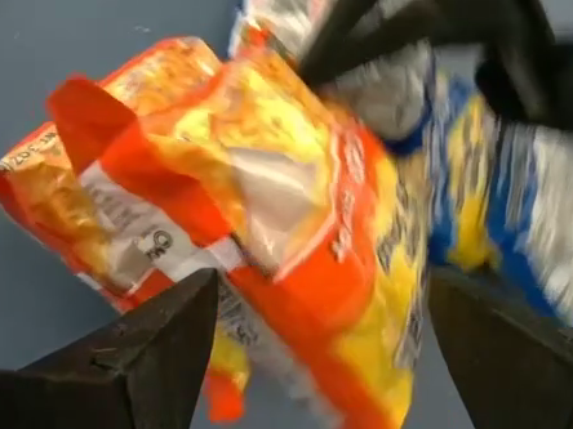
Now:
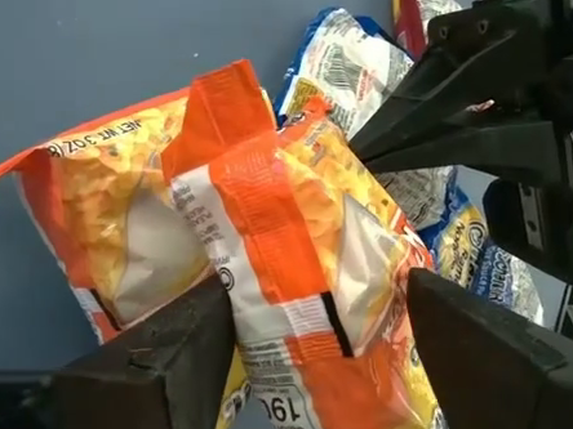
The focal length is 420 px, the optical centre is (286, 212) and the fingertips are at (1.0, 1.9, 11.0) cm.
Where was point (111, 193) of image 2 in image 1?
[69, 187]
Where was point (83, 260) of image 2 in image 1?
[71, 251]
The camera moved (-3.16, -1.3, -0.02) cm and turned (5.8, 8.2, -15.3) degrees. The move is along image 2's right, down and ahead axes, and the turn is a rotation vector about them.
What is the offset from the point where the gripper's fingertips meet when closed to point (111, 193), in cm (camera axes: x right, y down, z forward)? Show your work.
Match in image 1: (69, 187)
Lens distortion: small
Without the rotation = (69, 187) rotated by (-5.8, -8.2, 15.3) degrees = (-1, 159)
Disparity in x = -1 - 111 = -112 px
Pixels from centre = -1 - 286 = -287 px
Depth = (focal length · move right - pixels from centre · move ahead) / disparity = (420 · (-3.16) - (-287) · (-0.02)) / (-112) = (-1327.2 - 5.74) / (-112) = -1332.94 / (-112) = 11.9 cm
Right of the camera = (x - centre x) · depth / focal length = (111 - 286) · 11.9 / 420 = -5.0 cm
Down from the camera = (y - centre y) · depth / focal length = (193 - 212) · 11.9 / 420 = -0.5 cm
From the fingertips = (right, down, depth) - fingertips = (-5.0, -0.5, 11.9) - (1.0, 1.9, 11.0) = (-6.0, -2.4, 0.9) cm
Would the fingertips close on that exact spot? no
